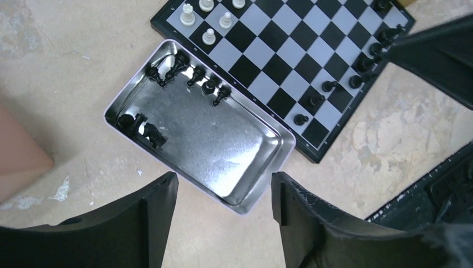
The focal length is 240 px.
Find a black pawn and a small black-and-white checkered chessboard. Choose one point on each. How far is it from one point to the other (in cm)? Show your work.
Black pawn: at (223, 93), depth ~ 30.0 cm
Small black-and-white checkered chessboard: at (293, 43), depth ~ 32.4 cm
Offset across the image ~ 11.7 cm
Depth offset = 32.4 - 30.0 = 2.4 cm
Distance = sqrt(offset across the image**2 + depth offset**2) = sqrt(11.7**2 + 2.4**2) = 11.9 cm
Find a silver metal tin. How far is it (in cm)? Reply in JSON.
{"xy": [228, 145], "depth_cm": 31.6}
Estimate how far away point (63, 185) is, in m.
0.275
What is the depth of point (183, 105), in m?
0.304
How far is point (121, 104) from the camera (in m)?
0.270
